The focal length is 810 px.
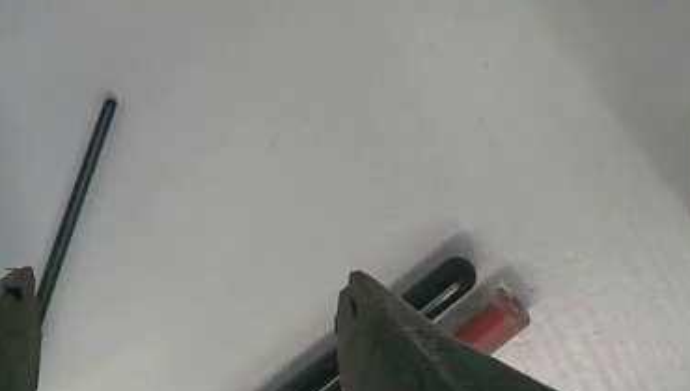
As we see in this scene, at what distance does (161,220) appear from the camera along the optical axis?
0.883ft

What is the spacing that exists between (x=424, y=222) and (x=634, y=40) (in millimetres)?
73

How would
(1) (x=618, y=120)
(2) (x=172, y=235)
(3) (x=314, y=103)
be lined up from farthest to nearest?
(2) (x=172, y=235), (3) (x=314, y=103), (1) (x=618, y=120)

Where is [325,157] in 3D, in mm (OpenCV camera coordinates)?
(-7, -12, 248)

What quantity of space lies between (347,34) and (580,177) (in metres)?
0.075

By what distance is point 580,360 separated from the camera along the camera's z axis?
0.244 meters

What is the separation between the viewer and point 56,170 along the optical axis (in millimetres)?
275

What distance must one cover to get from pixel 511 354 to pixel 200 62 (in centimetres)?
12.9

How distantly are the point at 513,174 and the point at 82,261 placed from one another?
152 millimetres

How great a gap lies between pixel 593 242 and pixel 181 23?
0.136 metres

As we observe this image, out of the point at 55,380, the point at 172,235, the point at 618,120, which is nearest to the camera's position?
the point at 618,120

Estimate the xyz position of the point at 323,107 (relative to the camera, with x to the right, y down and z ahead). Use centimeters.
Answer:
(-0.7, -2.6, 24.3)

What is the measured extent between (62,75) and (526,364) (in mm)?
175

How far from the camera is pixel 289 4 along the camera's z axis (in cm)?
23.7

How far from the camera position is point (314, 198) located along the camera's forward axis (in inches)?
9.93

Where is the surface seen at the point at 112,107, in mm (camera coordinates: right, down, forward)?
(-78, -30, 262)

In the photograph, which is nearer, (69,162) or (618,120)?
(618,120)

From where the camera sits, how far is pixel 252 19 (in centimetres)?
24.2

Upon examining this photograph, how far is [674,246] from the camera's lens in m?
0.229

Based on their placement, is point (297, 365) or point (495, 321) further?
point (297, 365)

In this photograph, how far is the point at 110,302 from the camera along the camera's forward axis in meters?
0.284

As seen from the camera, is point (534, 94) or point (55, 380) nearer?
point (534, 94)

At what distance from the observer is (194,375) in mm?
282
